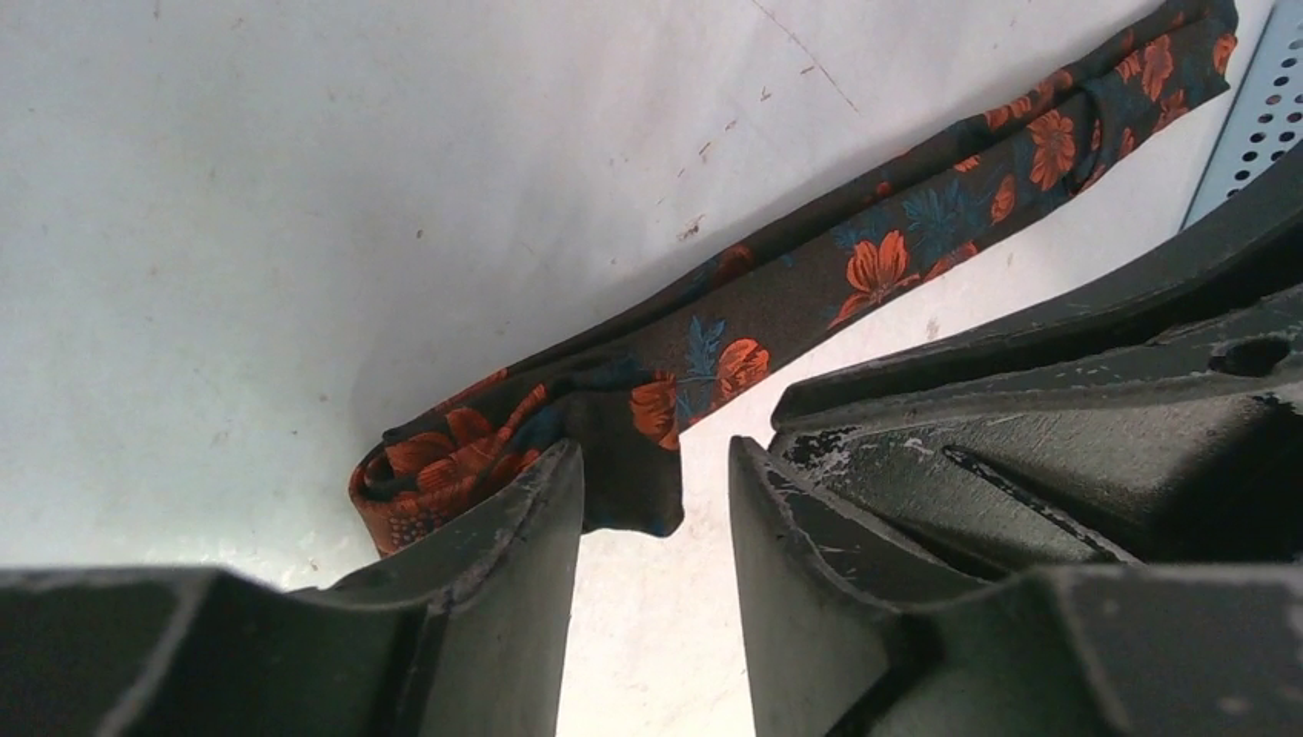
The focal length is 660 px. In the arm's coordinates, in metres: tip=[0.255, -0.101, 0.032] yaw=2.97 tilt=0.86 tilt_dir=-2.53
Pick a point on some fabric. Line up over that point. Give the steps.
Fabric: at (616, 387)
Going straight down, the gripper lands at: (640, 446)
Offset right in the picture ≈ -0.002 m
Offset up in the picture ≈ 0.013 m
Picture right, in the arm's axes = (cos(yaw), sin(yaw)) = (cos(2.97), sin(2.97)) = (-0.985, 0.171)
Picture up, in the arm's axes = (-sin(yaw), cos(yaw)) = (-0.171, -0.985)
Move = offset right * picture right + offset up * picture up = -0.002 * (-0.985, 0.171) + 0.013 * (-0.171, -0.985) = (0.000, -0.013) m
Target = tip + move = (0.255, -0.101) + (0.000, -0.013) = (0.255, -0.114) m
Length of the move = sqrt(0.000^2 + (-0.013)^2) = 0.013 m
Already lined up (within 0.02 m)? 0.013 < 0.02, so yes
